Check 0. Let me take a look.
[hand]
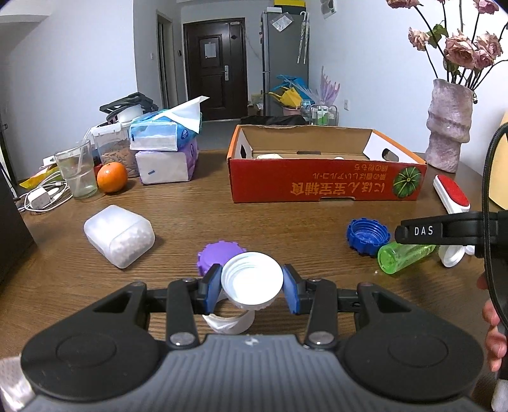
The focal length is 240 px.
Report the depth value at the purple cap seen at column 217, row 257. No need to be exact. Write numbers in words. Two hundred thirty-five millimetres.
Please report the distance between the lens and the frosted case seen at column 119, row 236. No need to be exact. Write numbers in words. Two hundred thirty-seven millimetres.
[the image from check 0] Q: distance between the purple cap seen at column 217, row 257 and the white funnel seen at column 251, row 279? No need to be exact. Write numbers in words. One hundred four millimetres.
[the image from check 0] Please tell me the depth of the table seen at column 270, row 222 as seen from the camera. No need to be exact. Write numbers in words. Three hundred fifteen millimetres.
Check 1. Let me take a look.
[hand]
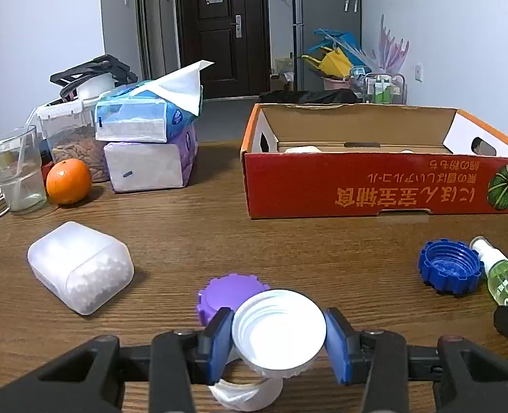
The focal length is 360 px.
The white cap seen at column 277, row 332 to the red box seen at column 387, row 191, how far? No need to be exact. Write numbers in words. Two hundred forty-four millimetres.
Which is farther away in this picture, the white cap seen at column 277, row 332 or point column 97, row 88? Point column 97, row 88.
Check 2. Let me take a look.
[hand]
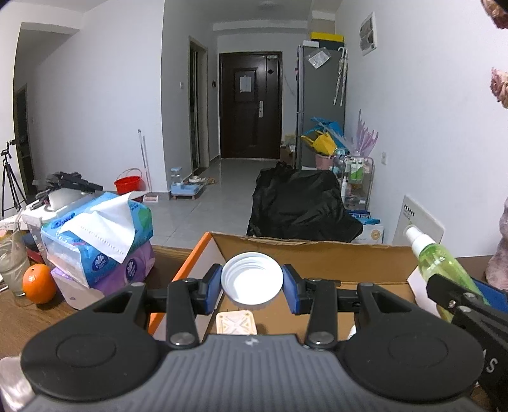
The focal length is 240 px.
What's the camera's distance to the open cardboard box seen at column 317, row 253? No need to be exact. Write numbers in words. Three hundred eight millimetres.
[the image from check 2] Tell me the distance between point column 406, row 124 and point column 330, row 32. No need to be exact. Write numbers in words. Two thousand four hundred sixty-five millimetres.
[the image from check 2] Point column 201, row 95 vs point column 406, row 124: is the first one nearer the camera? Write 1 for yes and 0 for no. 0
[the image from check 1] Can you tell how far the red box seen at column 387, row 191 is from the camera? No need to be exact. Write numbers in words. Three hundred thirty-eight millimetres.
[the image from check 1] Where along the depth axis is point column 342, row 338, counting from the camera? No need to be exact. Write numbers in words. One hundred eight millimetres.
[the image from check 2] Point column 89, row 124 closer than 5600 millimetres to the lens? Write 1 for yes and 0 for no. 1
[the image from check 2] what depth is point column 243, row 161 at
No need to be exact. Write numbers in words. Four thousand three hundred four millimetres.
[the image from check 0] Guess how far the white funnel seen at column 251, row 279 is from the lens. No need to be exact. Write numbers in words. One hundred thirty-eight millimetres.
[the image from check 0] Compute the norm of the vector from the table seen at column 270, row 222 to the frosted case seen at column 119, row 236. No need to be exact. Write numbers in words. One hundred ninety-one millimetres.
